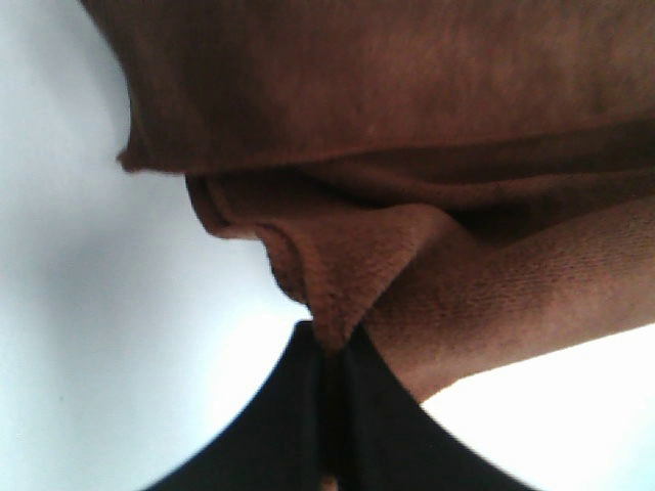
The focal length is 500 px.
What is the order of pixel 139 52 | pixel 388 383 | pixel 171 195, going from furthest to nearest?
pixel 171 195
pixel 139 52
pixel 388 383

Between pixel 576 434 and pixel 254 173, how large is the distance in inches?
9.55

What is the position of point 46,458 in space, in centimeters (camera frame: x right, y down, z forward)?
(-10.2, 8.6, 18.6)

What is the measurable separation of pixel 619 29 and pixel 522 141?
5.8 cm

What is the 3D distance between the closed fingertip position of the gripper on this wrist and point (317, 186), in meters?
0.077

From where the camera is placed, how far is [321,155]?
7.00 inches

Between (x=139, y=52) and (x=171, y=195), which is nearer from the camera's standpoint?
(x=139, y=52)

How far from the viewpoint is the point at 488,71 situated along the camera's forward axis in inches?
7.43

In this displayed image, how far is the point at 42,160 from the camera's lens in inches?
6.56

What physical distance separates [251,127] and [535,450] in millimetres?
236

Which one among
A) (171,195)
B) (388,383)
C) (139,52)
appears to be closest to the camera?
(388,383)

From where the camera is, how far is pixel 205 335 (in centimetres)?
19.8

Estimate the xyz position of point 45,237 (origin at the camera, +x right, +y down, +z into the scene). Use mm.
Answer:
(-94, 5, 172)

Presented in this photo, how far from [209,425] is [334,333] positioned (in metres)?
0.127

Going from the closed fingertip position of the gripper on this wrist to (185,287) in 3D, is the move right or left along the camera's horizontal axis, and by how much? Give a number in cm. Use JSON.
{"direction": "left", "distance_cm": 5.3}

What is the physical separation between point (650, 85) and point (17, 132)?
0.764ft

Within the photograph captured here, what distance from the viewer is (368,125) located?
0.180m

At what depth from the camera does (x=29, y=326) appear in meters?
0.175

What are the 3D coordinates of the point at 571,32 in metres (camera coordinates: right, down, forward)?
(0.094, -0.073, 0.194)

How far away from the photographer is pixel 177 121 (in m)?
0.168

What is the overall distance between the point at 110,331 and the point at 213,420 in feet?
0.186

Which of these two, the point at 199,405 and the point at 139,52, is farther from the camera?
the point at 199,405

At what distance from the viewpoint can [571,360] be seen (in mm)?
274

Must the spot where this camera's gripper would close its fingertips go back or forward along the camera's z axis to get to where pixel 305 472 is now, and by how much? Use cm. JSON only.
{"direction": "back", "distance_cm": 5.8}

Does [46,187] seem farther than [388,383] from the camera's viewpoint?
Yes

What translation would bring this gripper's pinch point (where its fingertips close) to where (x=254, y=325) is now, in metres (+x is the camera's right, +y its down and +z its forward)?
(-0.029, 0.010, 0.084)

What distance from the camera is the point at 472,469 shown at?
6.3 centimetres
